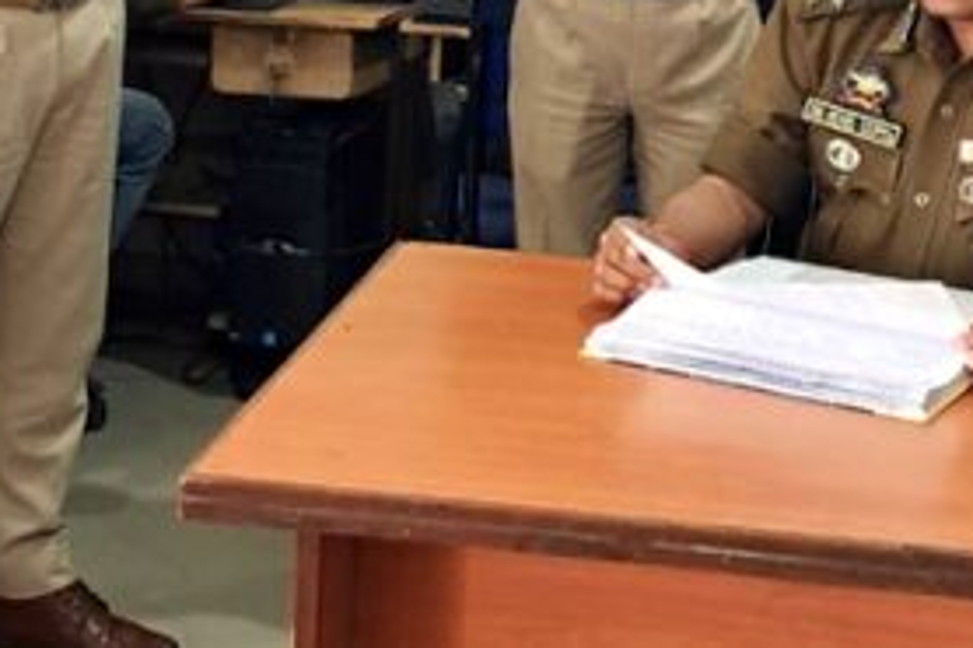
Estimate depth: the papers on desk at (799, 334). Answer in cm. about 315.9 centimetres
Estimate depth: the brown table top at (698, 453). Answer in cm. about 295.9 centimetres
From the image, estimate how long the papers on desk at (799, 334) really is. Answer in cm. about 35.9 centimetres
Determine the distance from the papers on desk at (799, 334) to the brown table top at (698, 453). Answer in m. about 0.244 metres
